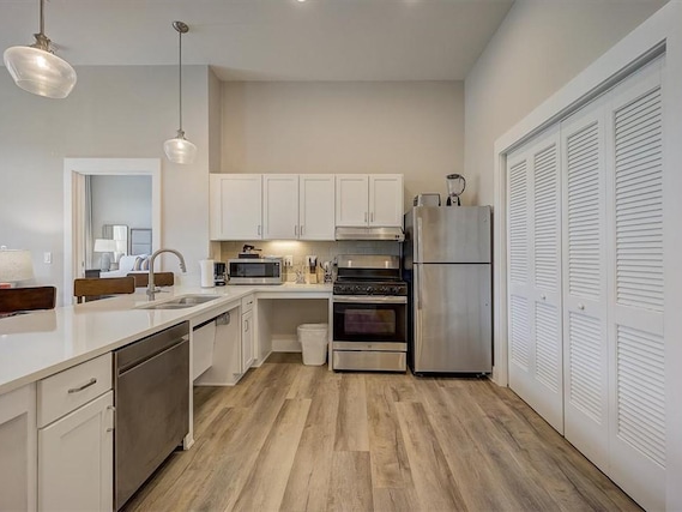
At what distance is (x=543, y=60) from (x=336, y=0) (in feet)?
5.37

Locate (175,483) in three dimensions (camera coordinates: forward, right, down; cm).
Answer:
(169, -84, 115)

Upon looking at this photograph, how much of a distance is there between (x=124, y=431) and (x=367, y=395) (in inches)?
72.7

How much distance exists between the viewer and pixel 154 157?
3.65 m

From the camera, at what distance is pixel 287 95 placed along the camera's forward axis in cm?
403

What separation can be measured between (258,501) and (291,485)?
7.3 inches

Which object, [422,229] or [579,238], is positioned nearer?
[579,238]

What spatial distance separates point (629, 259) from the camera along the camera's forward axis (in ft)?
5.30

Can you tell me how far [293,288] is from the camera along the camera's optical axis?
3.48m

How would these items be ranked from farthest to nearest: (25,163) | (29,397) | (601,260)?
(25,163) > (601,260) > (29,397)

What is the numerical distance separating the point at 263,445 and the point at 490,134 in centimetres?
324

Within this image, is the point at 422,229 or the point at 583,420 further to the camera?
the point at 422,229

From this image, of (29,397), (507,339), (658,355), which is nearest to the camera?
(29,397)

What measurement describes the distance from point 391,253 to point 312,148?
159cm

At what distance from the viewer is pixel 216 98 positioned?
389cm

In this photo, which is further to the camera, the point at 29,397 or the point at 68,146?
the point at 68,146

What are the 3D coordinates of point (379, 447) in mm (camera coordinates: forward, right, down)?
(2032, 231, 1163)

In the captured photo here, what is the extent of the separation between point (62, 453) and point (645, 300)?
2.39 meters

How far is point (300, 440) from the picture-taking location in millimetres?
2099

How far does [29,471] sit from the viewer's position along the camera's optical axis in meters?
1.01

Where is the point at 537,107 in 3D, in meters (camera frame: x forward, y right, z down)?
(2.36, 1.38, -1.04)

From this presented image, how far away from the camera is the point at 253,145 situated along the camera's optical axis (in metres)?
4.05

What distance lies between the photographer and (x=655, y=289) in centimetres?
147
